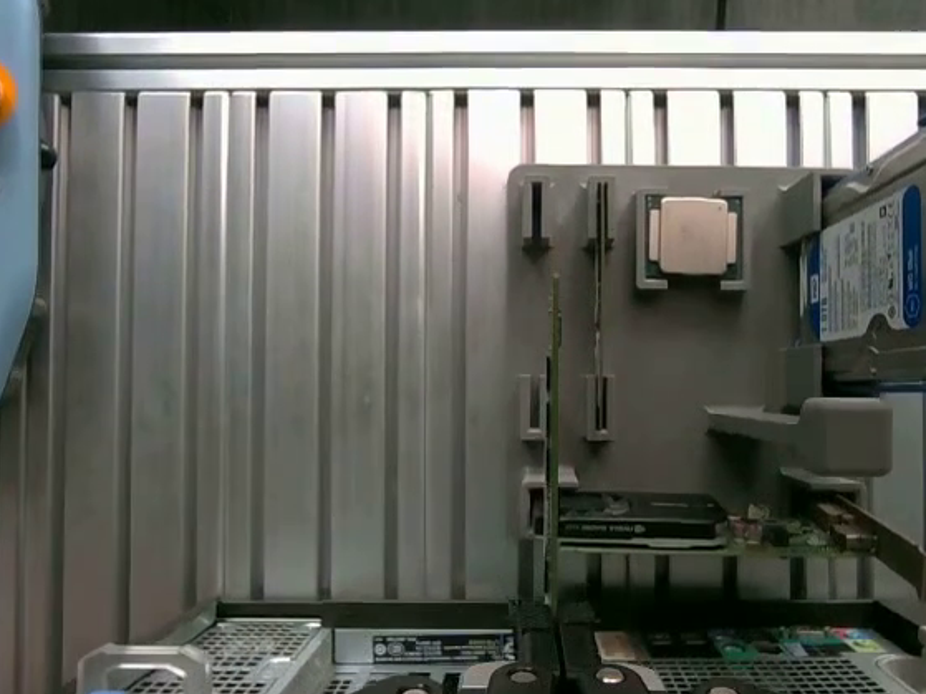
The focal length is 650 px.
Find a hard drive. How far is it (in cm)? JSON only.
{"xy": [916, 264], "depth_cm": 26.3}
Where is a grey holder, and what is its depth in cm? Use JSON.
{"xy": [840, 436], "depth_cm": 23.9}
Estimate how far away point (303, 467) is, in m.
0.383
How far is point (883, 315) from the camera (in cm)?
28.7
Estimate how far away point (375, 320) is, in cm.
38.5
